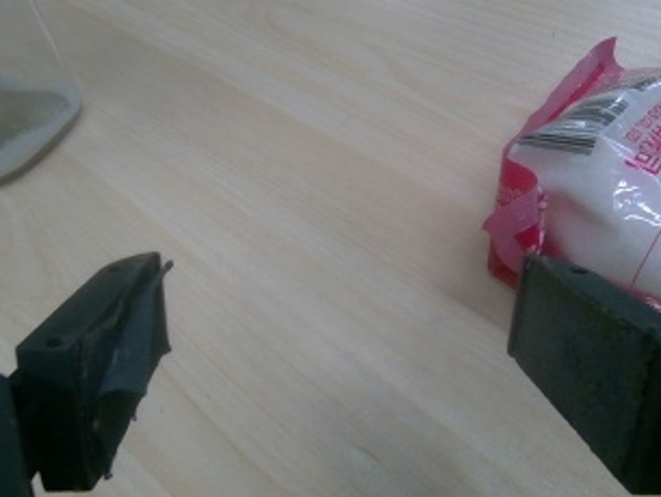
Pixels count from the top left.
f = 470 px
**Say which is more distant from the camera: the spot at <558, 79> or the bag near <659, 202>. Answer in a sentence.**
For the spot at <558, 79> versus the bag near <659, 202>, the deeper object is the spot at <558, 79>.

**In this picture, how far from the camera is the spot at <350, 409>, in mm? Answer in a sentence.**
The spot at <350, 409> is at a depth of 138 mm.

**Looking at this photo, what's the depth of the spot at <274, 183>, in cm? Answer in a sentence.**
From the lens, the spot at <274, 183> is about 19.2 cm away.

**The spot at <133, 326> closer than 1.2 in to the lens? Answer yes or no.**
No.

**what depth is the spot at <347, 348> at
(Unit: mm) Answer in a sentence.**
In this image, the depth of the spot at <347, 348> is roughly 149 mm.

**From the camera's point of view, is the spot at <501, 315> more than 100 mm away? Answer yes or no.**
Yes.

